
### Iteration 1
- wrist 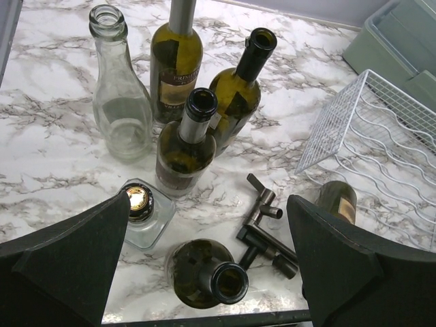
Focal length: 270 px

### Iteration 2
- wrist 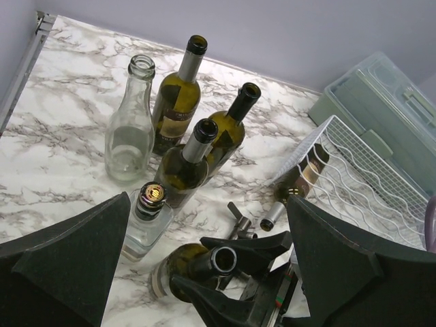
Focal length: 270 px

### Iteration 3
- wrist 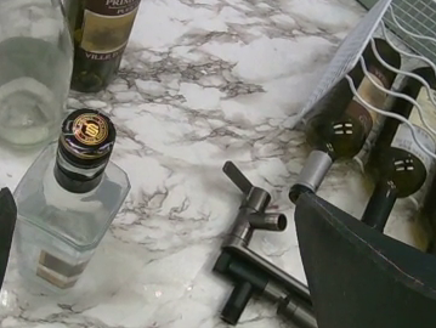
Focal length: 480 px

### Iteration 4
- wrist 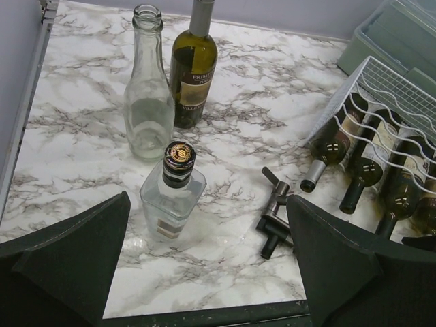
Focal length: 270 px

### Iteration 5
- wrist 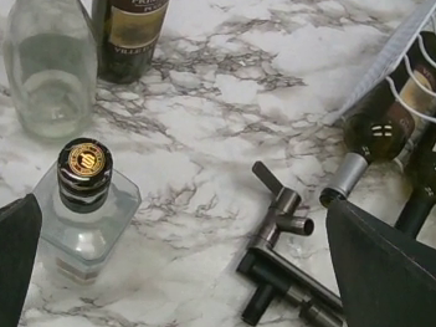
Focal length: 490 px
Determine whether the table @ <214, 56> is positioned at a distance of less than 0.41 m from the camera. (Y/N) N.
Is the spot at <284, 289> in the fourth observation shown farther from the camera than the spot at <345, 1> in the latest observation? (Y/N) N.
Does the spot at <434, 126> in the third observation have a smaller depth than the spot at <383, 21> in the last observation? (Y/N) Y.
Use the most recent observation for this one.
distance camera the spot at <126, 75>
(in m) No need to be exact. Approximately 0.56 m.
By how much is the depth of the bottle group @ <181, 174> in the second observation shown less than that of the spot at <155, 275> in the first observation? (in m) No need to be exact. 0.07 m.
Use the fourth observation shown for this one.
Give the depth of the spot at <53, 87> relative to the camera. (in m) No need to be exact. Approximately 0.55 m.
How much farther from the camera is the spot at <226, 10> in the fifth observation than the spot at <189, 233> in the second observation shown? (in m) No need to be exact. 0.11 m.
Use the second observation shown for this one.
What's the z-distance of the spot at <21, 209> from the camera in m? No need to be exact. Approximately 0.46 m.
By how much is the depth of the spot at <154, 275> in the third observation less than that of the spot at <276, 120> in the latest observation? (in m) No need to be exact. 0.12 m.
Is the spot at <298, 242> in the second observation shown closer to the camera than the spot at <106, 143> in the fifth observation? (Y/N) Y.
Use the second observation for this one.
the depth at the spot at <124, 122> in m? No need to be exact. Approximately 0.39 m.
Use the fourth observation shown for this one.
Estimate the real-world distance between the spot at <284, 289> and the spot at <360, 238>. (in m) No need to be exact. Approximately 0.46 m.
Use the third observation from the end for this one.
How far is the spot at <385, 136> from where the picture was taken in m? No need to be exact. Approximately 0.63 m.
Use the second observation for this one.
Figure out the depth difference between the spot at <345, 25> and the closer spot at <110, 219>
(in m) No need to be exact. Approximately 0.61 m.
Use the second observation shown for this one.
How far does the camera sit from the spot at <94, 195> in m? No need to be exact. Approximately 0.52 m.
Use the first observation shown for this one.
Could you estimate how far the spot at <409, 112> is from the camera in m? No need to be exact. Approximately 0.62 m.
